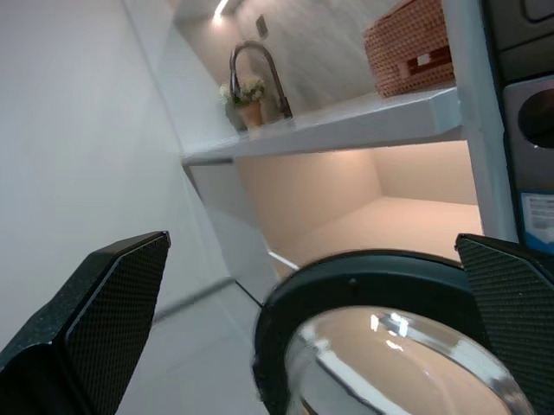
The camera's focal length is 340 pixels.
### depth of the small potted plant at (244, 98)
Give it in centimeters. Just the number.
171.0

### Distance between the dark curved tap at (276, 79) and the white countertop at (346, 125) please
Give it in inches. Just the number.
48.9

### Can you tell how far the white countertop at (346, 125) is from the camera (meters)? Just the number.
0.459

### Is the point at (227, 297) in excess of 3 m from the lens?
nope

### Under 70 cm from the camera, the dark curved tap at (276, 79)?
nope

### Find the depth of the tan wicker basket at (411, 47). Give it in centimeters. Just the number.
52.8

